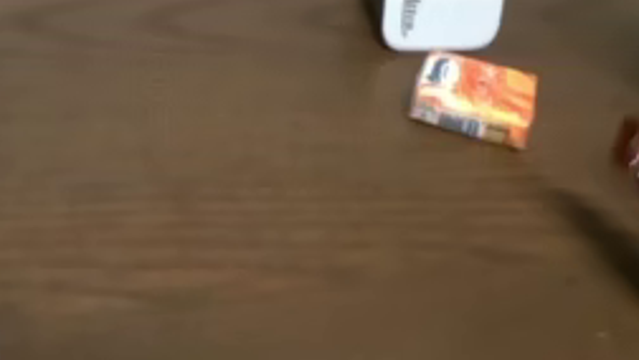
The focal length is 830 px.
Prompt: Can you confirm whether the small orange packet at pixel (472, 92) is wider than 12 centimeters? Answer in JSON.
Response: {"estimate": false}

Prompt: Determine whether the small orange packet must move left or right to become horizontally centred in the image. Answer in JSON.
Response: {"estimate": "left"}

